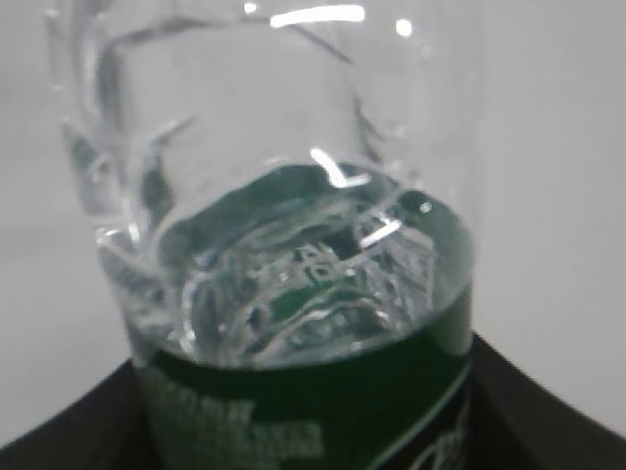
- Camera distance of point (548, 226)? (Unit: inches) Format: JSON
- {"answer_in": 13.8}
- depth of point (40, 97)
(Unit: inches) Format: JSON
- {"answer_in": 11.3}
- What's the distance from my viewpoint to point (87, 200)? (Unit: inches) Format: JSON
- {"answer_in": 11.3}
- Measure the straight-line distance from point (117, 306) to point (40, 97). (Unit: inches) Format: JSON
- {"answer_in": 4.8}
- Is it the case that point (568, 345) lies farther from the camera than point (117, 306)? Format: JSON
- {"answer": true}
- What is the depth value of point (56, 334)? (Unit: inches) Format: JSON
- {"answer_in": 10.6}
